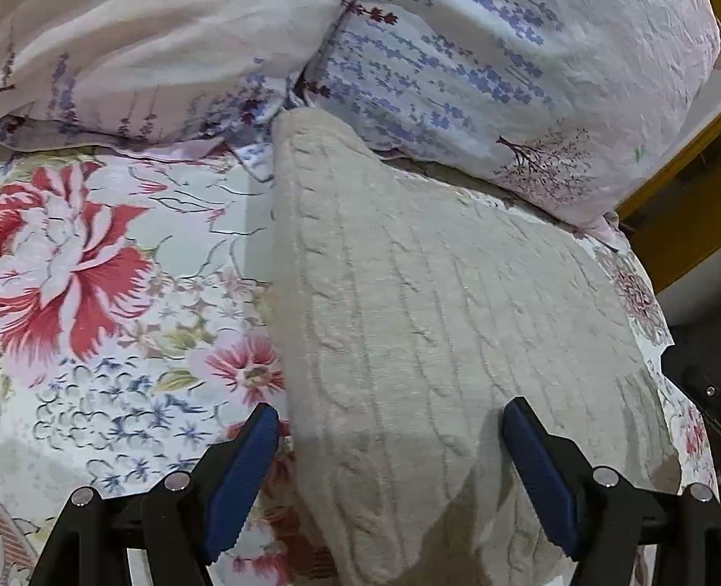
Determine whether the spot at x=554, y=132 is positioned at a distance of less than 140 millimetres from the camera. Write 1 for yes and 0 for no.

0

Determine whether the folded beige knit garment @ x=453, y=353 is positioned at a distance of less than 60 millimetres from the camera. Write 1 for yes and 0 for no.

0

Determine whether the lavender-print pillow @ x=512, y=58 is positioned at a distance of less than 500 millimetres from the camera. Write 1 for yes and 0 for no.

1

Determine whether the floral bedsheet @ x=99, y=294 is positioned at a distance of less than 51 millimetres from the camera. Write 1 for yes and 0 for no.

0

Determine whether the spot at x=113, y=291 is positioned at a distance of less than 300 millimetres from the camera. Write 1 for yes and 0 for no.

1

Determine whether the spot at x=465, y=15 is positioned at a distance of less than 120 millimetres from the camera. Write 1 for yes and 0 for no.

0

What's nearer the camera in this picture, the spot at x=433, y=318 or the spot at x=171, y=103?

the spot at x=433, y=318

